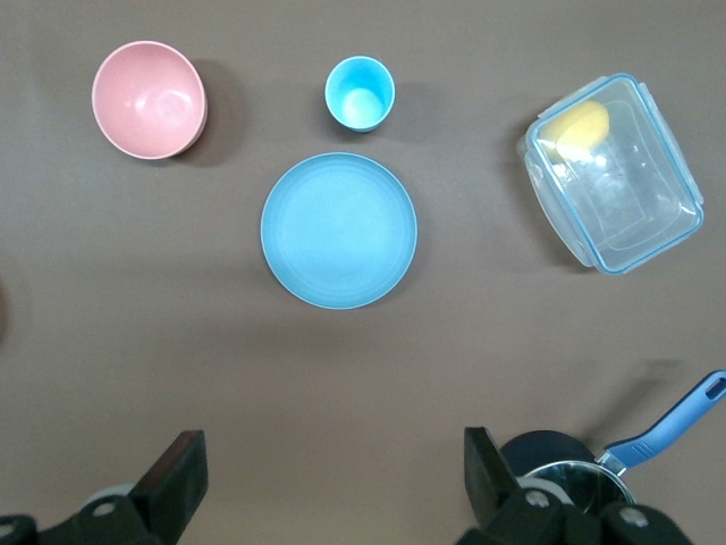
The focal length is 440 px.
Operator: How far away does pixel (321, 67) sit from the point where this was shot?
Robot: Approx. 21.9 inches
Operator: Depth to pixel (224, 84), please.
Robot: Approx. 22.2 inches
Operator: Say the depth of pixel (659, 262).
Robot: Approx. 22.6 inches
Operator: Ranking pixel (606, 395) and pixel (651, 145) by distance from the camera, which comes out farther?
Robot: Pixel (606, 395)
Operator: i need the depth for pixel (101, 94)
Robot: Approx. 20.6 inches
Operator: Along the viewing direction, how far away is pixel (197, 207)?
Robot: Approx. 23.0 inches
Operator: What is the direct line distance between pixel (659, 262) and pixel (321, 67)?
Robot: Approx. 20.0 inches
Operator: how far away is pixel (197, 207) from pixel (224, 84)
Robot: Approx. 6.4 inches
